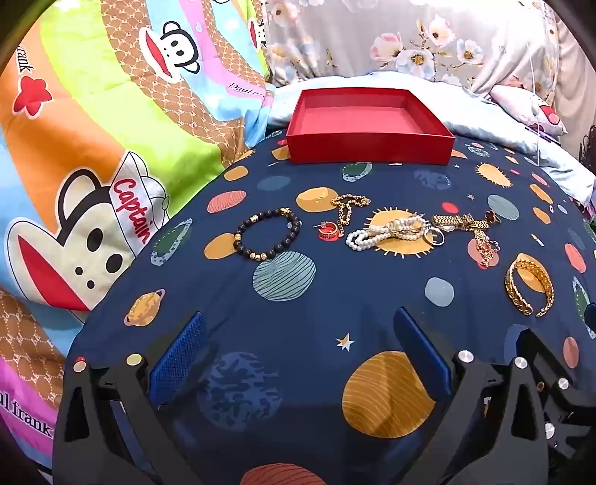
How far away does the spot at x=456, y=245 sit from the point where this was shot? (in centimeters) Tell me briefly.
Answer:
From the viewpoint of this photo, the spot at x=456, y=245 is 16.6 cm away.
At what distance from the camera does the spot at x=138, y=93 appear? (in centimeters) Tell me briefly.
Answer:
The camera sees the spot at x=138, y=93 at a depth of 24.6 cm.
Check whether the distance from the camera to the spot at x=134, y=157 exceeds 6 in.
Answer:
Yes.
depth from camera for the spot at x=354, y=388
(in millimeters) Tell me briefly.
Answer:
The camera sees the spot at x=354, y=388 at a depth of 102 mm.
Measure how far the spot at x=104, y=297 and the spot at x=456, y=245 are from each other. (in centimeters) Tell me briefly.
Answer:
Measured in 3D, the distance from the spot at x=104, y=297 to the spot at x=456, y=245 is 33.7 cm.
